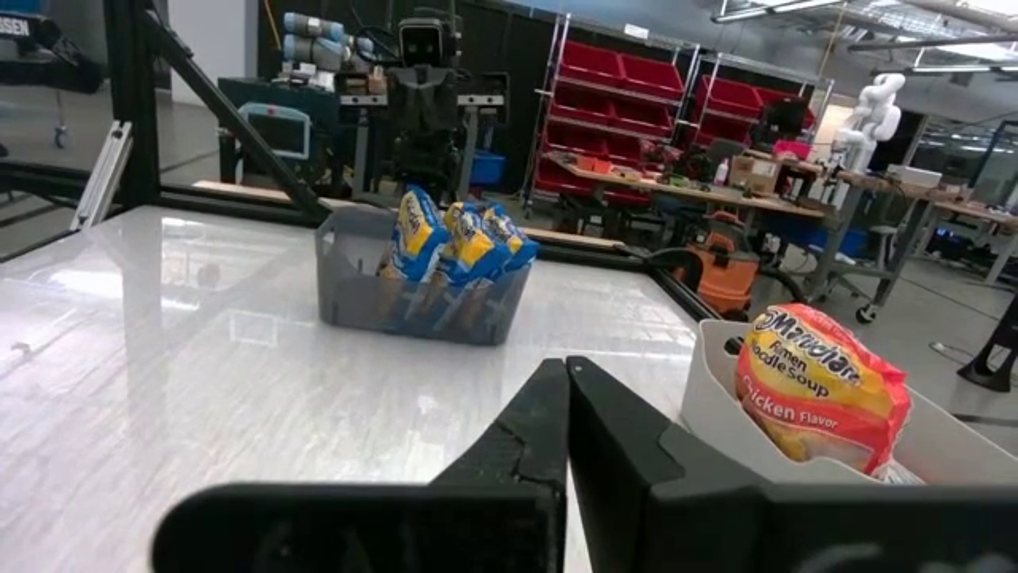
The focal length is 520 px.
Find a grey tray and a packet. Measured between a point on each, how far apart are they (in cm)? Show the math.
Grey tray: at (366, 301), depth ≈ 44.8 cm
Packet: at (821, 392), depth ≈ 30.5 cm
Offset in the image plane ≈ 31.6 cm
Depth offset = 44.8 - 30.5 = 14.3 cm
Total distance = sqrt(offset in the image plane^2 + depth offset^2) = sqrt(31.6^2 + 14.3^2) = 34.7 cm
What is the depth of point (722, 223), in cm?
302.6
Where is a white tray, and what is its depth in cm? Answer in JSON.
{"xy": [942, 451], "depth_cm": 35.3}
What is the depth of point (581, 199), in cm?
331.7
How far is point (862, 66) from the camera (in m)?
4.80
